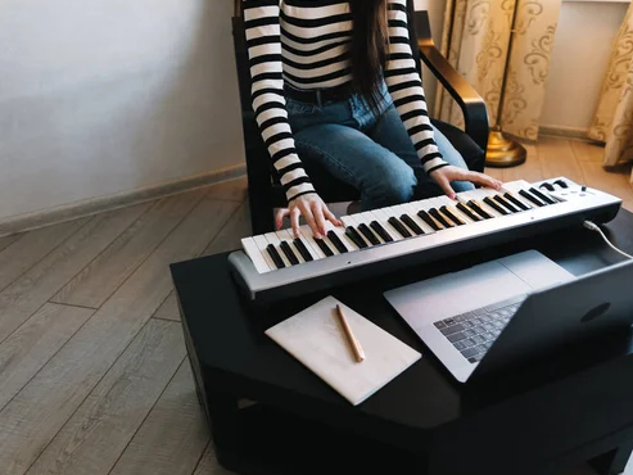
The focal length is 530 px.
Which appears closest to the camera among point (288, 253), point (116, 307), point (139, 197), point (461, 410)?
point (461, 410)

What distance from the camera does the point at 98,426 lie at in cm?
115

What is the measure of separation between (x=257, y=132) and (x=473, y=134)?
0.59m

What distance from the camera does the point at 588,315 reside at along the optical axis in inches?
27.2

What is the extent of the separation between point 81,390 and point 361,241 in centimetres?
78

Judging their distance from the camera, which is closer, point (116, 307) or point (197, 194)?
point (116, 307)

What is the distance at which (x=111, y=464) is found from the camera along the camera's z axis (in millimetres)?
1072

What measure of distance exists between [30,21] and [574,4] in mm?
2134

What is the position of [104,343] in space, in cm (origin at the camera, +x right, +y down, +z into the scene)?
(-54, 27, 137)

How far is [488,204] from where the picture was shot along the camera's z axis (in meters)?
1.02

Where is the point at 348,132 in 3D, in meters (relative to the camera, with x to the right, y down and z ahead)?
(0.08, -0.26, 1.30)

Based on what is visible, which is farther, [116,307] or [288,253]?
[116,307]

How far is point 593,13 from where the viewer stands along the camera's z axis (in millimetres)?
2277

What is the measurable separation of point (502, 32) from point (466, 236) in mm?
1684

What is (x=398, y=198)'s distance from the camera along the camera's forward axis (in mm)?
1214

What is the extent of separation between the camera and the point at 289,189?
1.10 meters

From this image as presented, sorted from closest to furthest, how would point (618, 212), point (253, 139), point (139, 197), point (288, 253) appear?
point (288, 253)
point (618, 212)
point (253, 139)
point (139, 197)

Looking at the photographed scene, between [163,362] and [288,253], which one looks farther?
[163,362]

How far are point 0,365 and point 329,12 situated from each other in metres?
1.16

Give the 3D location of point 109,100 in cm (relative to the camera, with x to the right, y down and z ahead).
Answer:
(-71, -47, 184)

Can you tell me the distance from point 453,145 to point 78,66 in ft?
4.02

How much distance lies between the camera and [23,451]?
1.10 metres

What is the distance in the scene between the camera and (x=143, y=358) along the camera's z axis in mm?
1322
